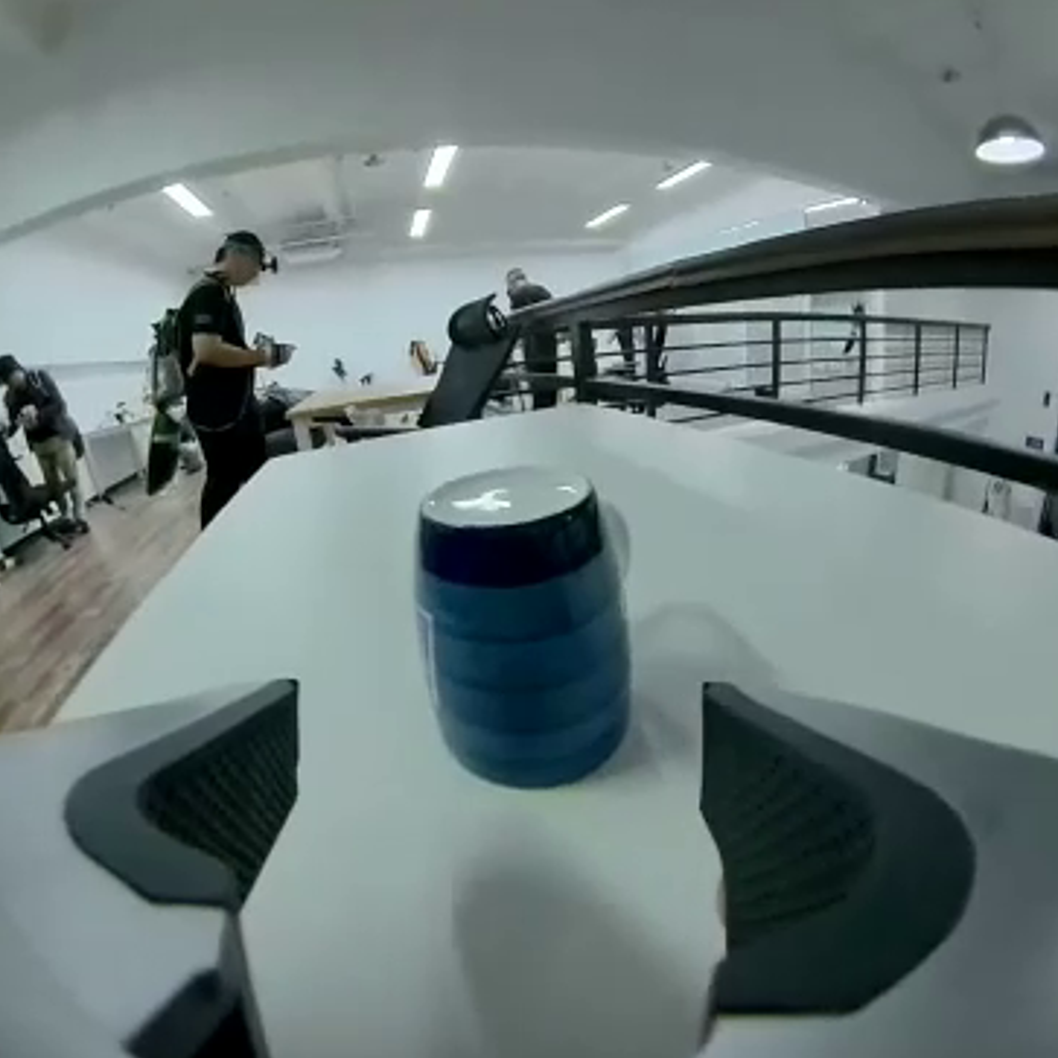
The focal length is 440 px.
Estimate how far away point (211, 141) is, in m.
1.777
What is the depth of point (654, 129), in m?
2.417
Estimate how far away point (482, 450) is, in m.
0.594
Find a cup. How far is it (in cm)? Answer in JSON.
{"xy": [523, 625], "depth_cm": 11.7}
